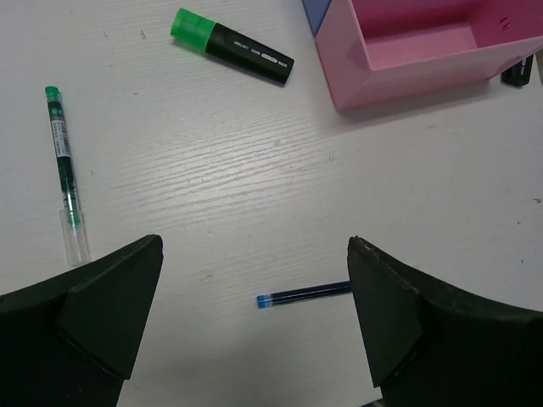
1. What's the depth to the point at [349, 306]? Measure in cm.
Estimated at 27.3 cm.
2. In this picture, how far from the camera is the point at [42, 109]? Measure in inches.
It's 10.3 in away.
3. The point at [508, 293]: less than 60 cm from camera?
yes
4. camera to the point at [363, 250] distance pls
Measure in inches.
Approximately 4.9 in.
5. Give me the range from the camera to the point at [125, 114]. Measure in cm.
26.9 cm.
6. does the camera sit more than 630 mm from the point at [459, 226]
no
